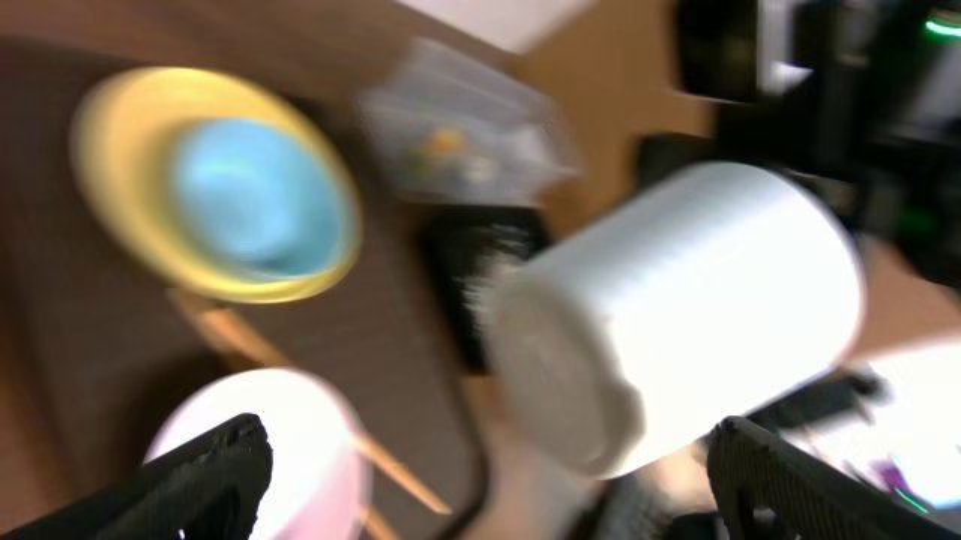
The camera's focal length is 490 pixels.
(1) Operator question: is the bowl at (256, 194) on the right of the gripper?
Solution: No.
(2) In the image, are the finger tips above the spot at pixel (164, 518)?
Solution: Yes.
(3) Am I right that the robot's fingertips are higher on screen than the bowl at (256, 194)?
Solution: No.
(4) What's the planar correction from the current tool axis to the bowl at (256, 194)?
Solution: Left by 17.2 cm, down by 3.7 cm.
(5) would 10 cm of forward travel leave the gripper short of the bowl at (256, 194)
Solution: Yes.
